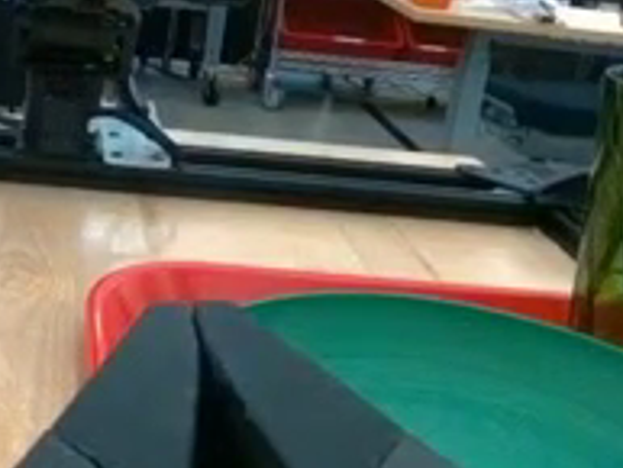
The spot at (46, 450) lies at roughly 7.1 cm from the camera.
The depth of the spot at (343, 124) is 399.5 cm.
In this image, the depth of the spot at (17, 127) is roughly 77.8 cm.
